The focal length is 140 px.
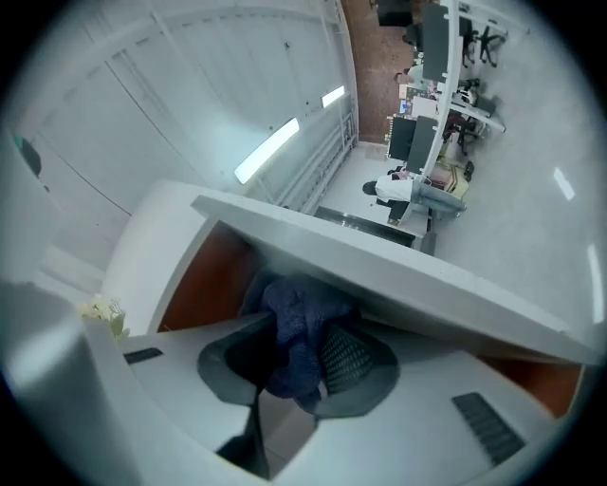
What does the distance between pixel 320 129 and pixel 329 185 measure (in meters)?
1.485

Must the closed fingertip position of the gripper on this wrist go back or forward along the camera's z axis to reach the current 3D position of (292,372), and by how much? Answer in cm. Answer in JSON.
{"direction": "back", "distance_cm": 2.9}

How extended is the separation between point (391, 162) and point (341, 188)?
1803mm

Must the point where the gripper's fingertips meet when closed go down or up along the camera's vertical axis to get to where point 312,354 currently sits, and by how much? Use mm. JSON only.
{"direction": "down", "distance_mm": 21}

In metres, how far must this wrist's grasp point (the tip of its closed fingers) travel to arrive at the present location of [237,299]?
0.049

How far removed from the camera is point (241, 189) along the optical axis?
1.763 meters

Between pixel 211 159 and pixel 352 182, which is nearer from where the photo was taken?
pixel 211 159

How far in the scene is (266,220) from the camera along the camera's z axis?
72mm

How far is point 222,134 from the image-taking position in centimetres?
134.7

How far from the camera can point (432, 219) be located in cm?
237.1

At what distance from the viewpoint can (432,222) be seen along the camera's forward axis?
232.9 cm

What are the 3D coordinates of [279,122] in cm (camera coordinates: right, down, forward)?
(-37.3, -191.9, 192.1)

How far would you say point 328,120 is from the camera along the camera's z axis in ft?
9.505

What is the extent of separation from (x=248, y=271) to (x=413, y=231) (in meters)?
3.448

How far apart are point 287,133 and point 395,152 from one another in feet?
4.962

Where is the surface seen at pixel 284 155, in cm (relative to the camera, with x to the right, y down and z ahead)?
(-32.1, -151.4, 228.8)

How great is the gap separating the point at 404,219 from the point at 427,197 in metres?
1.011

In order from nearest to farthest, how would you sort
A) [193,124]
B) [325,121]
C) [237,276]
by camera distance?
[237,276] → [193,124] → [325,121]

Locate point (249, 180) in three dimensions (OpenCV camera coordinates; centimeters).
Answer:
(-70.7, -81.8, 179.0)

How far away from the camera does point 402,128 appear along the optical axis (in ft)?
4.292

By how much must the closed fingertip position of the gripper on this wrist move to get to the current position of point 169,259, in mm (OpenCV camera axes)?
(-348, -5, 194)

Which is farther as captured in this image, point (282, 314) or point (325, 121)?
point (325, 121)

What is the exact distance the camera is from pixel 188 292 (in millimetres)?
66

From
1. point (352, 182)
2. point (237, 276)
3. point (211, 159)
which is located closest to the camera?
point (237, 276)

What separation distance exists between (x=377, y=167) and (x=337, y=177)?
4.041ft

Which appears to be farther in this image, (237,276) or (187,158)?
(187,158)

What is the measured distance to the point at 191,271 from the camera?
66 mm
